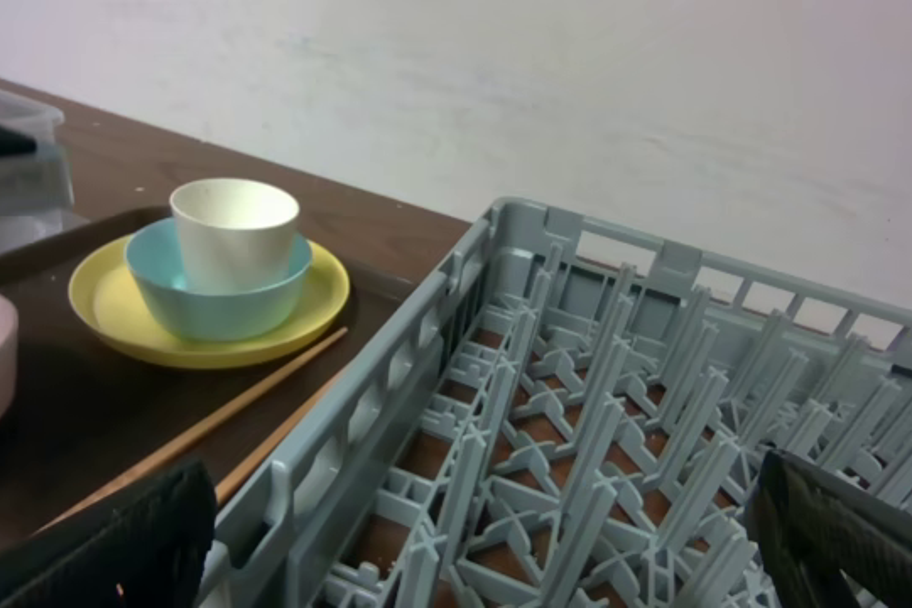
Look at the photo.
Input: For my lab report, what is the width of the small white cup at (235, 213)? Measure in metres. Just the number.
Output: 0.068
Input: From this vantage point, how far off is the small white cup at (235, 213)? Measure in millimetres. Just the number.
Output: 369
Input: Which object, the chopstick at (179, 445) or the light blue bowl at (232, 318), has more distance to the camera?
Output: light blue bowl
